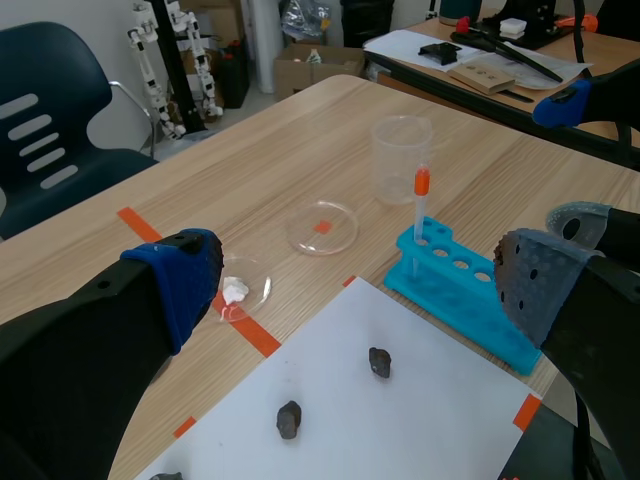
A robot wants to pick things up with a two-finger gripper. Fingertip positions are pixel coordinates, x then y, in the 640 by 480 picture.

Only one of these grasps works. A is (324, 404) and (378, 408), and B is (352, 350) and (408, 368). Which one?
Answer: B

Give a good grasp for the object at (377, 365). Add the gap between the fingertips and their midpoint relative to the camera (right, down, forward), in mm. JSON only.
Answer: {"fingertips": [[356, 362], [401, 370]], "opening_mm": 41, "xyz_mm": [51, 110, 363]}

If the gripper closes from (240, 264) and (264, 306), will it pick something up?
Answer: No

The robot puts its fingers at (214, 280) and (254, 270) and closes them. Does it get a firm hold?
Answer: No

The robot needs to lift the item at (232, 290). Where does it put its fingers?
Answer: [[215, 296], [257, 287]]

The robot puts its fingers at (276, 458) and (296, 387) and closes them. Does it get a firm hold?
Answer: Yes

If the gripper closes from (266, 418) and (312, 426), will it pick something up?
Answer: Yes

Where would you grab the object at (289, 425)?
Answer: [[268, 415], [312, 427]]

